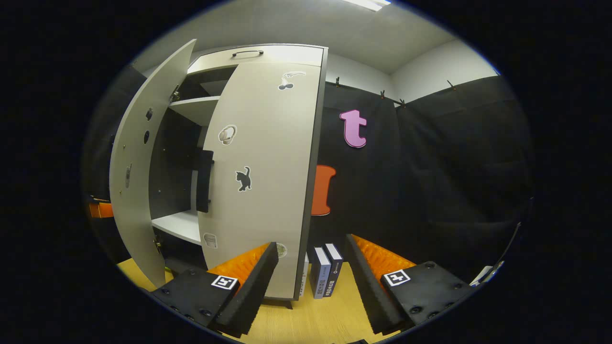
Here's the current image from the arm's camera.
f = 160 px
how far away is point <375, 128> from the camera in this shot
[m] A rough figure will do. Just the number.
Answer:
0.92
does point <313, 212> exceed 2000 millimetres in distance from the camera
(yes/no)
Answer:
No
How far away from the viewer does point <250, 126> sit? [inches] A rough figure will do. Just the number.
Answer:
13
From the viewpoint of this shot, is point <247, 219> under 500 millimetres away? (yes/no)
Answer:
Yes
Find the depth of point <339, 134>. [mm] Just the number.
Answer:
892
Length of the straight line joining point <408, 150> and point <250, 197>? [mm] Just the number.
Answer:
1026
